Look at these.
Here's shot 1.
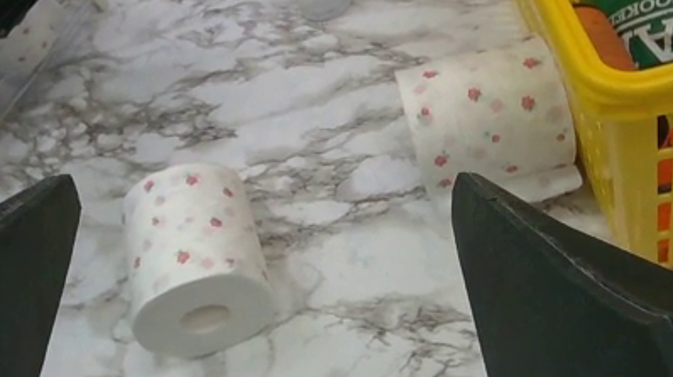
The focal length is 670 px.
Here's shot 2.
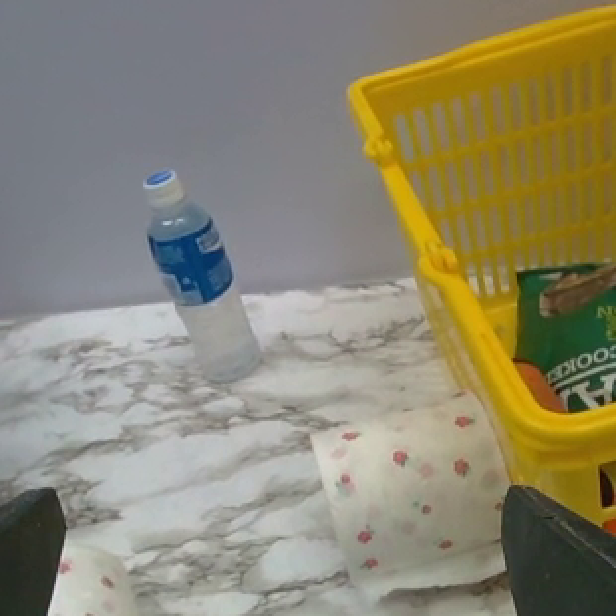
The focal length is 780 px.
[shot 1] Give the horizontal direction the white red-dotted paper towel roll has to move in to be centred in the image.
right
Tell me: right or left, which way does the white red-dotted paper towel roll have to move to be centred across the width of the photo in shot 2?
left
